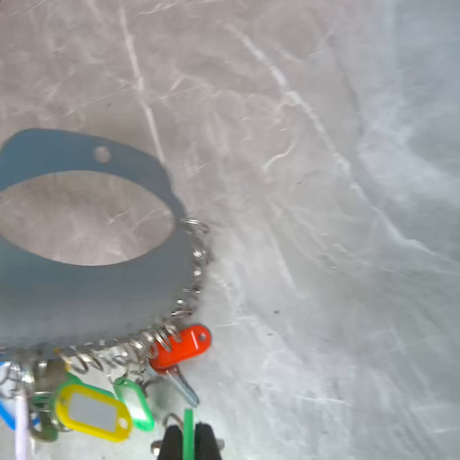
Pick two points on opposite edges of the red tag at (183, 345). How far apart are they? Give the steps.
Physical size ≈ 4.9 cm
Opposite edges: (150, 361), (210, 333)
Size in pixels = √((210 − 150)² + (361 − 333)²) = 66 px
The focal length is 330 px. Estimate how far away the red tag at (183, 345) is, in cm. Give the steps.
Distance from the camera = focal length × physical size / size in pixels = 330 × 4.9 / 66 = 24.5 cm
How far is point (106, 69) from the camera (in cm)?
39.6
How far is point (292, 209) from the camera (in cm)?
25.8
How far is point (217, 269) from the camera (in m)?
0.265
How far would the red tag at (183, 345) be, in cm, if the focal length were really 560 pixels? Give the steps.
Distance from the camera = focal length × physical size / size in pixels = 560 × 4.9 / 66 = 41.6 cm
